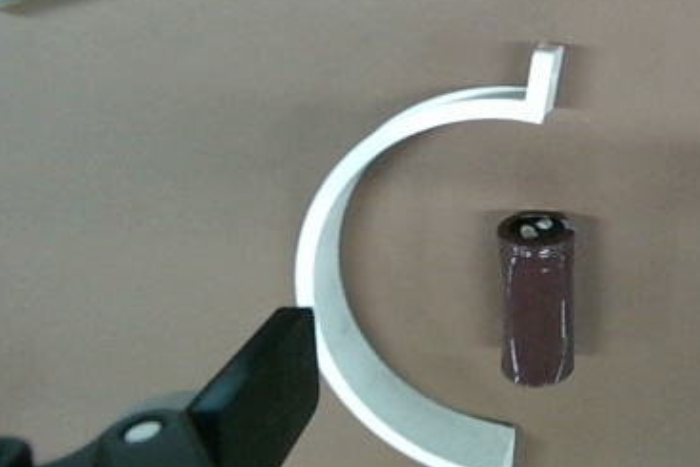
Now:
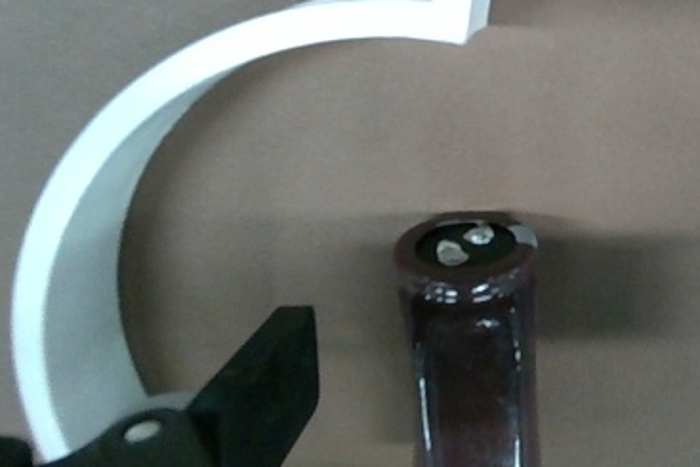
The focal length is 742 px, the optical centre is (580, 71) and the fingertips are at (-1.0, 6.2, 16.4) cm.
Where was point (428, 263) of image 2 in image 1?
[516, 237]
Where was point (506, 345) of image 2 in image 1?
[558, 283]
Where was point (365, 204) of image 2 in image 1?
[481, 202]
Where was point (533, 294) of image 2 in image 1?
[573, 257]
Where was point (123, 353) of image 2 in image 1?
[341, 294]
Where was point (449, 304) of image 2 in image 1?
[526, 257]
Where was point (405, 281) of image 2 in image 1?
[503, 246]
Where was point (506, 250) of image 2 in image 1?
[559, 232]
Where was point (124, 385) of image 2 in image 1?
[341, 312]
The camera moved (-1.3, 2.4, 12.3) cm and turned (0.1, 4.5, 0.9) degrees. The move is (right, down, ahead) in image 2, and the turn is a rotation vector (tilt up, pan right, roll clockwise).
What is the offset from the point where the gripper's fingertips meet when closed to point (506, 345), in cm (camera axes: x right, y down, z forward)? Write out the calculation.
Same point in image 1: (558, 283)
Lens distortion: small
Without the rotation = (558, 283) rotated by (-0.1, -4.5, -0.9) degrees = (503, 286)
Shift in y = 286 - 345 = -59 px
Pixels from centre = 286 - 71 = 215 px
Depth = (focal length · move down - pixels from centre · move ahead) / shift = (742 · 2.4 - 215 · 12.3) / (-59) = (1780.8 - 2644.5) / (-59) = -863.7 / (-59) = 14.6 cm
Right of the camera = (x - centre x) · depth / focal length = (506 - 580) · 14.6 / 742 = -1.5 cm
Down from the camera = (y - centre y) · depth / focal length = (345 - 71) · 14.6 / 742 = 5.4 cm
From the fingertips = (right, down, depth) - fingertips = (-1.5, 5.4, 14.6) - (-1.0, 6.2, 16.4) = (-0.5, -0.8, -1.8) cm
Would closing now pinch that exact spot? yes
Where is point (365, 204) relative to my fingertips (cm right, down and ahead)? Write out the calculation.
Same point in image 1: (481, 202)
Lens distortion: small
Without the rotation = (481, 202) rotated by (-0.1, -4.5, -0.9) degrees = (423, 207)
Shift in x = 423 - 365 = 58 px
Pixels from centre = 423 - 580 = -157 px
Depth = (focal length · move right - pixels from centre · move ahead) / shift = (742 · (-1.3) - (-157) · 12.3) / 58 = (-964.6 - (-1931.1)) / 58 = 966.5 / 58 = 16.7 cm
Right of the camera = (x - centre x) · depth / focal length = (365 - 580) · 16.7 / 742 = -4.8 cm
Down from the camera = (y - centre y) · depth / focal length = (204 - 71) · 16.7 / 742 = 3.0 cm
From the fingertips = (right, down, depth) - fingertips = (-4.8, 3.0, 16.7) - (-1.0, 6.2, 16.4) = (-3.8, -3.2, 0.3) cm
Would closing now pinch that exact spot? no
